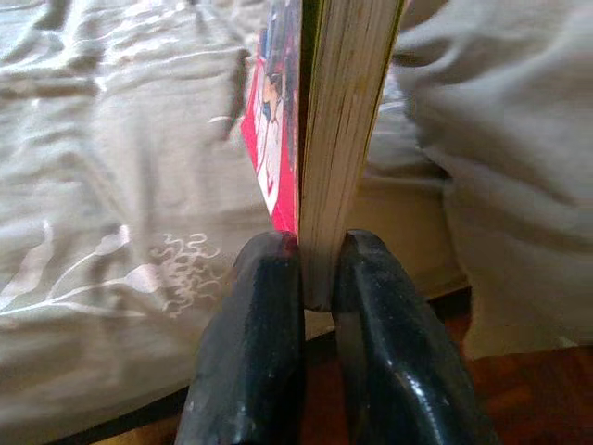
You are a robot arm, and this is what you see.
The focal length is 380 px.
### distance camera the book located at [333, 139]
76 millimetres

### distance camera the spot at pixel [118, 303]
271 millimetres

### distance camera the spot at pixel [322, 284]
92 millimetres

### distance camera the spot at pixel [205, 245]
280 millimetres

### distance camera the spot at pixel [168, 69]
337 millimetres

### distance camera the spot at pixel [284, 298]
66 millimetres

